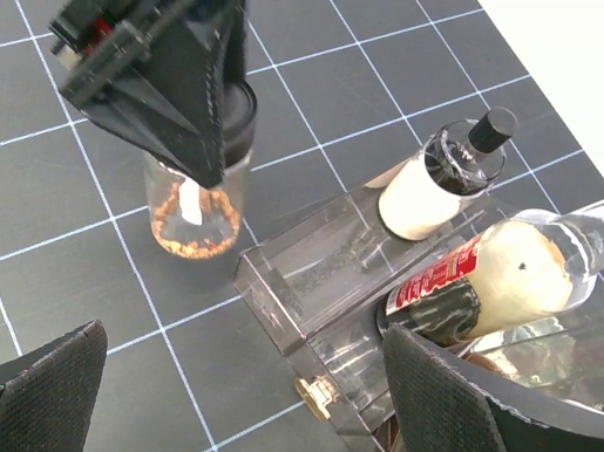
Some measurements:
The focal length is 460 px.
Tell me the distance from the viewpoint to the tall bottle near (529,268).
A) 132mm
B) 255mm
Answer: B) 255mm
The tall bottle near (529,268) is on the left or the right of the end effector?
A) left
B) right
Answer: B) right
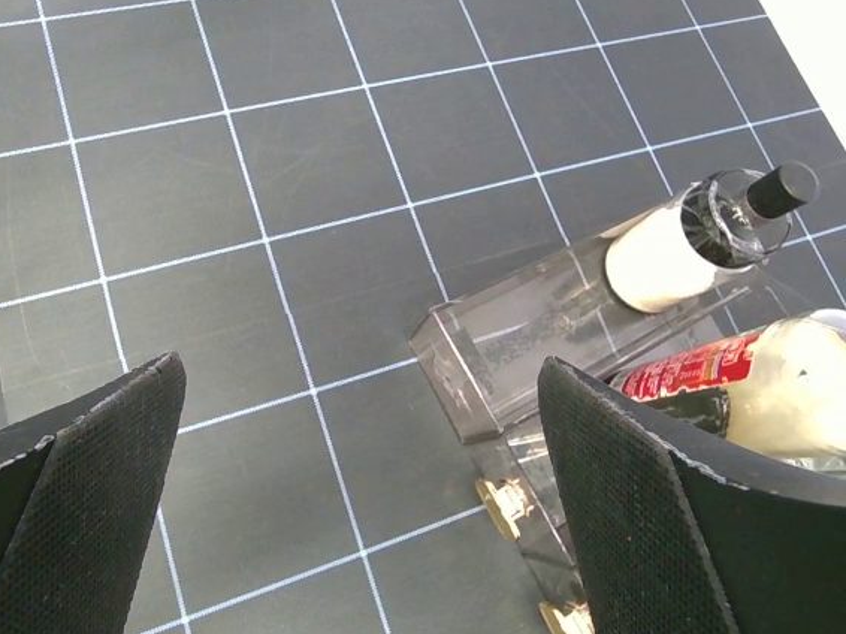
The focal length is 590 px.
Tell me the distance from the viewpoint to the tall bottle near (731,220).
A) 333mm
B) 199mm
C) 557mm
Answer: A) 333mm
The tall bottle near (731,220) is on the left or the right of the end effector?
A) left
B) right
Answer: B) right
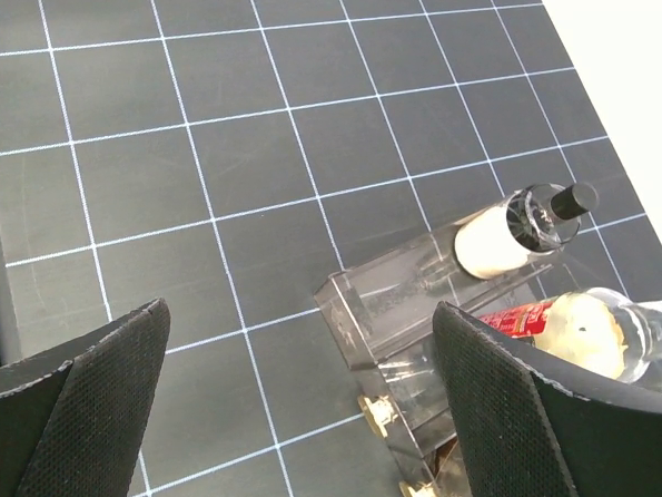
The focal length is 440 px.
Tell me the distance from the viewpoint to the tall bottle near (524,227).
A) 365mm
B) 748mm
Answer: A) 365mm
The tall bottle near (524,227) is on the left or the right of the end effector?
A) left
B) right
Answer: B) right
